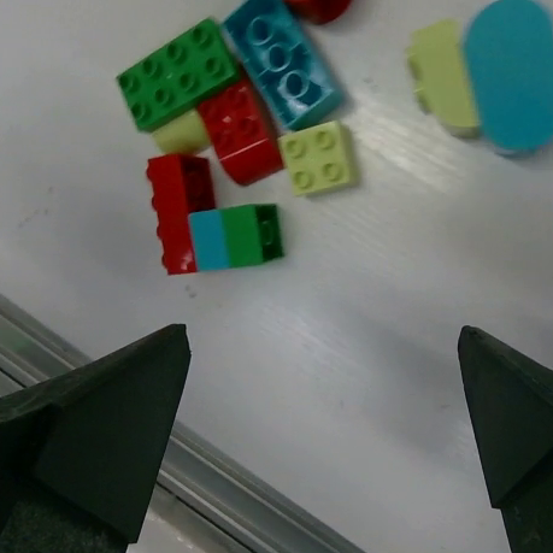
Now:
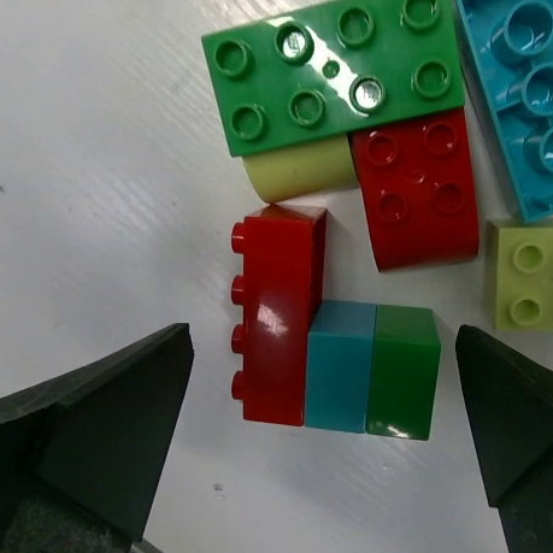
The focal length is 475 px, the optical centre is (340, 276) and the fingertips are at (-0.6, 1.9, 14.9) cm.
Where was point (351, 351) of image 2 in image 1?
[211, 223]
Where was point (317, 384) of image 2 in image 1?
[199, 246]
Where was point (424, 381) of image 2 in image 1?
[251, 230]
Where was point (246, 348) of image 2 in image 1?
[162, 236]
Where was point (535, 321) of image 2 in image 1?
[308, 182]
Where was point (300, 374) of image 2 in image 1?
[190, 243]
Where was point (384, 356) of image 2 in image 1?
[228, 219]
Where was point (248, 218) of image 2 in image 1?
[149, 160]
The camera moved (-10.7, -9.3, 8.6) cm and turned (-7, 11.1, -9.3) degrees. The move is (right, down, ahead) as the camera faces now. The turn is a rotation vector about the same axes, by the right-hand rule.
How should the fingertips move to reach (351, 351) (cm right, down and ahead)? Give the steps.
Same point in image 1: (211, 223)
Lens distortion: small
Without the rotation = (211, 223) rotated by (7, -11.1, 9.3) degrees = (118, 126)
Shift in x = 118 - 351 = -233 px
Pixels from centre = 118 - 340 = -222 px
Depth = (focal length * move right - pixels from centre * move ahead) / shift = (475 * (-10.7) - (-222) * 8.6) / (-233) = (-5082.5 - (-1909.2)) / (-233) = -3173.3 / (-233) = 13.6 cm
Right of the camera = (x - centre x) * depth / focal length = (351 - 340) * 13.6 / 475 = 0.3 cm
Down from the camera = (y - centre y) * depth / focal length = (351 - 276) * 13.6 / 475 = 2.1 cm
From the fingertips = (right, down, depth) - fingertips = (0.3, 2.1, 13.6) - (-0.6, 1.9, 14.9) = (0.9, 0.2, -1.3) cm
Between the fingers? yes
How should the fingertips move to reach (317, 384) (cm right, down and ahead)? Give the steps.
Same point in image 1: (199, 246)
Lens distortion: small
Without the rotation = (199, 246) rotated by (7, -11.1, 9.3) degrees = (100, 149)
Shift in y = 149 - 384 = -235 px
Pixels from centre = 149 - 276 = -127 px
Depth = (focal length * move down - pixels from centre * move ahead) / shift = (475 * (-9.3) - (-127) * 8.6) / (-235) = (-4417.5 - (-1092.2)) / (-235) = -3325.3 / (-235) = 14.2 cm
Right of the camera = (x - centre x) * depth / focal length = (317 - 340) * 14.2 / 475 = -0.7 cm
Down from the camera = (y - centre y) * depth / focal length = (384 - 276) * 14.2 / 475 = 3.2 cm
From the fingertips = (right, down, depth) - fingertips = (-0.7, 3.2, 14.2) - (-0.6, 1.9, 14.9) = (-0.1, 1.3, -0.7) cm
Between the fingers? yes
